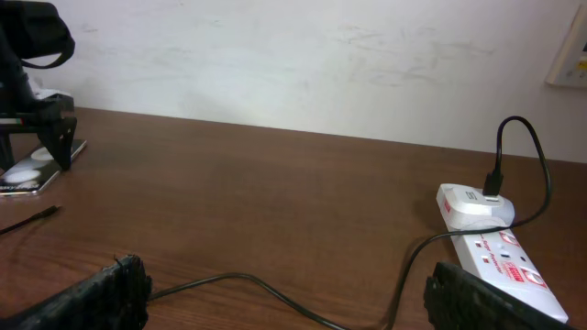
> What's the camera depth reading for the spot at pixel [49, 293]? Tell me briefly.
Roughly 10.7 inches.
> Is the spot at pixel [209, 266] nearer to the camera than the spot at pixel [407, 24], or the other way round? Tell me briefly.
That's the spot at pixel [209, 266].
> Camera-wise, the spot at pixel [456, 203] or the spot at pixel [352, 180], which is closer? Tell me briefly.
The spot at pixel [456, 203].
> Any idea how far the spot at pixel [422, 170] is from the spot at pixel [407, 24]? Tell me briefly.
9.9 inches
